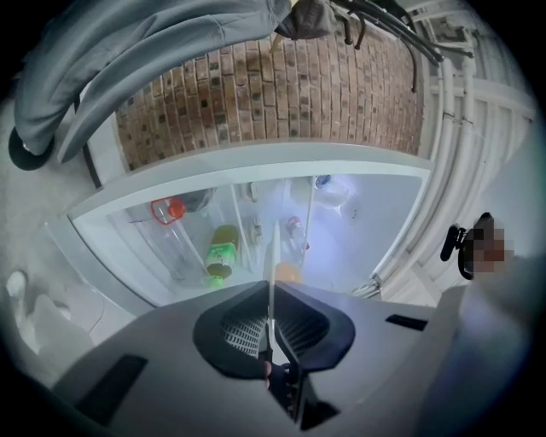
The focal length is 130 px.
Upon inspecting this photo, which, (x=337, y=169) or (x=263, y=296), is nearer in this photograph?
(x=263, y=296)

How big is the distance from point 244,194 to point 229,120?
44.1 centimetres

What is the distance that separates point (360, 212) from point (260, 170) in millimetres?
430

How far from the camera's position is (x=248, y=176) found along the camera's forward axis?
0.14 m

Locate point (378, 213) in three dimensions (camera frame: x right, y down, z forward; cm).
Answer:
(33.0, -1.1, 33.3)

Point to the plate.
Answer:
(271, 274)

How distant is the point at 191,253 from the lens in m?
0.37

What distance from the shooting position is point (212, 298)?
2.86 inches

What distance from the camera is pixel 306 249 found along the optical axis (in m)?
0.55

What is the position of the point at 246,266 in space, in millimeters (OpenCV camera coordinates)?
(-109, 208, 516)

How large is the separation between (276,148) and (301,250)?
50.2cm

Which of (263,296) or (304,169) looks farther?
(304,169)

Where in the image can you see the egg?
(288, 274)

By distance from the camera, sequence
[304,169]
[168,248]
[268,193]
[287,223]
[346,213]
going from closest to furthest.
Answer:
[304,169] → [168,248] → [346,213] → [268,193] → [287,223]

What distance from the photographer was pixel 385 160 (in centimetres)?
14.3

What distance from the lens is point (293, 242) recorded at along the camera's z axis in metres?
0.60

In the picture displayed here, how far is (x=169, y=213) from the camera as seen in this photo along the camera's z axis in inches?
8.91

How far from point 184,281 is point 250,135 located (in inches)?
28.91

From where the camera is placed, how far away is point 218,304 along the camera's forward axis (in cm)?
6.5
